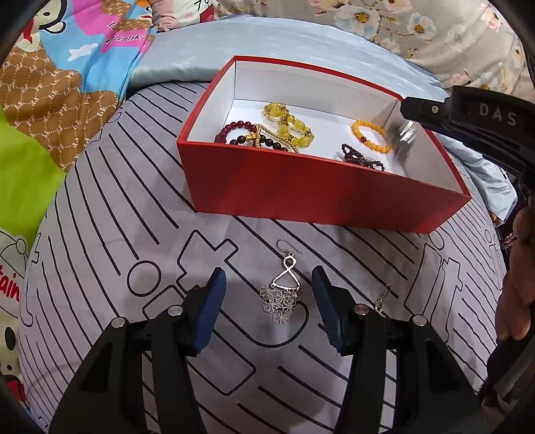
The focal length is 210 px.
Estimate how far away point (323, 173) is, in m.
0.105
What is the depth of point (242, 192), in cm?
12.5
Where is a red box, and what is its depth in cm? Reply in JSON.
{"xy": [321, 197], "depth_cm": 12.5}
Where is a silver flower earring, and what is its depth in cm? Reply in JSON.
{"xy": [282, 294], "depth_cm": 12.5}
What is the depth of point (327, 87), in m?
0.217
